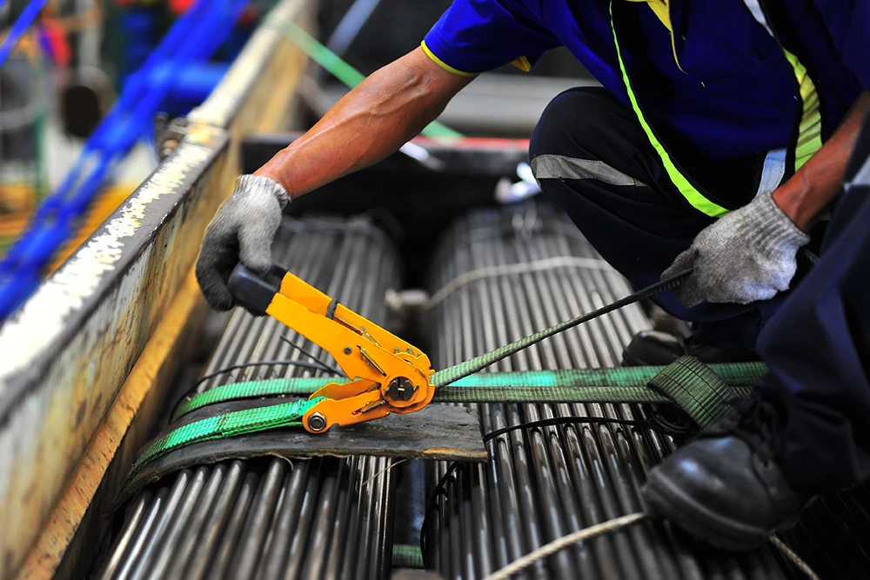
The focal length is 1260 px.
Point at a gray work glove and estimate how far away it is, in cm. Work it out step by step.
Location: (741, 256)
Opposite edges: (673, 291), (797, 227)
Apparent size = √((797 - 673)² + (291 - 227)²) = 140 px
Actual size ≈ 17.1 cm
Distance from the camera = focal length × actual size / apparent size = 1260 × 17.1 / 140 = 153.9 cm
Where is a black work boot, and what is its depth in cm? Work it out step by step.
Location: (728, 481)
Opposite edges: (669, 519), (779, 446)
Apparent size = √((779 - 669)² + (519 - 446)²) = 132 px
Actual size ≈ 14.4 cm
Distance from the camera = focal length × actual size / apparent size = 1260 × 14.4 / 132 = 137.5 cm
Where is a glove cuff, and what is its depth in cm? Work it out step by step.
Location: (775, 227)
Opposite edges: (752, 202), (795, 250)
Apparent size = √((795 - 752)² + (250 - 202)²) = 64 px
Actual size ≈ 7.7 cm
Distance from the camera = focal length × actual size / apparent size = 1260 × 7.7 / 64 = 151.6 cm
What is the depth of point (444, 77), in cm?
178.6
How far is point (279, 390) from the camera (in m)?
1.671
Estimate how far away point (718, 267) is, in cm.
155.3
